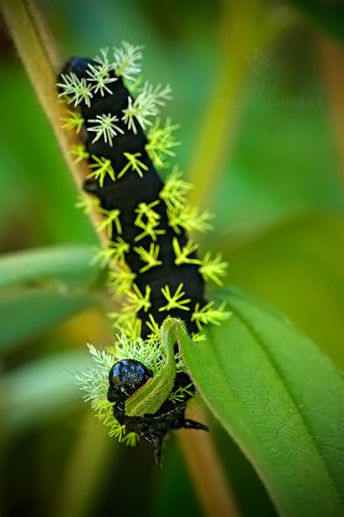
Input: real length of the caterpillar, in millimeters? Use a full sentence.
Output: At its longest, the caterpillar measures roughly 45 mm.
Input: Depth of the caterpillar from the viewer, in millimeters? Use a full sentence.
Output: The photo places the caterpillar at a depth of 118 mm.
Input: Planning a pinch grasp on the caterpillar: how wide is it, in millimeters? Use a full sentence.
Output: Width-wise, the caterpillar comes in at 11 mm.
